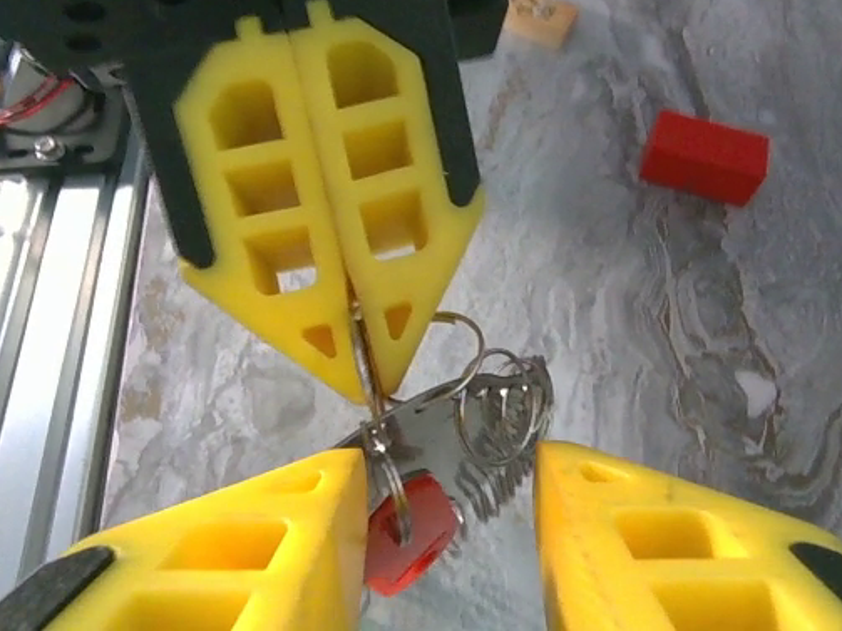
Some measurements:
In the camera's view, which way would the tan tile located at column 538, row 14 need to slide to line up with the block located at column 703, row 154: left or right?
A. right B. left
A
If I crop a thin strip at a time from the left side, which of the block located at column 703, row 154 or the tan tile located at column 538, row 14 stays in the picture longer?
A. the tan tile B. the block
B
